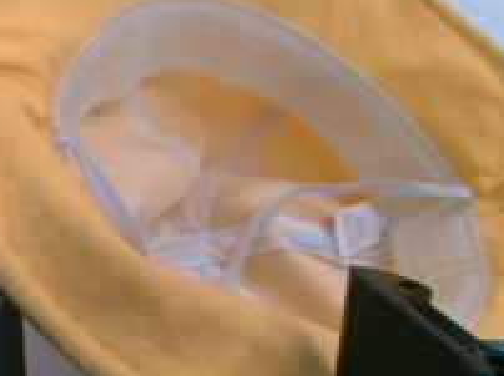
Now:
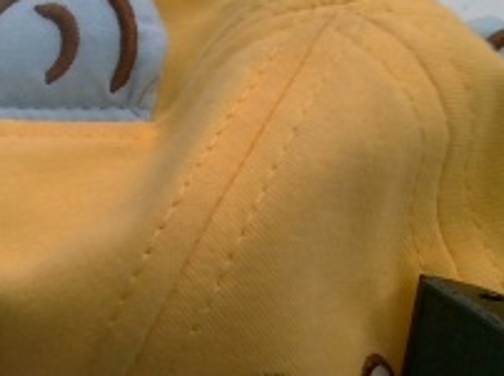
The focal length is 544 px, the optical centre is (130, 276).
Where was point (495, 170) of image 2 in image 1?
out of view
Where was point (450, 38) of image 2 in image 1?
out of view
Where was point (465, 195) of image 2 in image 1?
out of view
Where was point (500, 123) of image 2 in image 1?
out of view
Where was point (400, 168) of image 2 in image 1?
out of view
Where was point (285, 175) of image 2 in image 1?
out of view
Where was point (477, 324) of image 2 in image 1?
on the gripper
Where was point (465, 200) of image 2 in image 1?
out of view
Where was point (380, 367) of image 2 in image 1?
out of view
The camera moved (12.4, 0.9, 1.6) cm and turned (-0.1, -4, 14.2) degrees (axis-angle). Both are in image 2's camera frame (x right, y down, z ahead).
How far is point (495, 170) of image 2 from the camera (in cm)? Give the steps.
Match in image 1: out of view, so can't triangulate
Estimated depth ≈ 9.0 cm
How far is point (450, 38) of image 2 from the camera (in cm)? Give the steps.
Match in image 1: out of view, so can't triangulate
Estimated depth ≈ 8.5 cm
